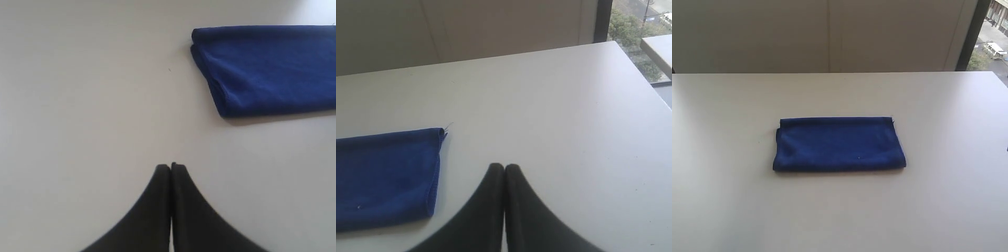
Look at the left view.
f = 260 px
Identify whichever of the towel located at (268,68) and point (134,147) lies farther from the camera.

The towel located at (268,68).

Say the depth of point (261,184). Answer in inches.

12.1 inches.

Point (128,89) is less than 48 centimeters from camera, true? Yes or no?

Yes.

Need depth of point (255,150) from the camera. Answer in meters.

0.333 meters.

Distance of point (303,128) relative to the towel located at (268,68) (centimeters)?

10.3 centimeters.

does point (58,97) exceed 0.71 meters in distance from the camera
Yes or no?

No.

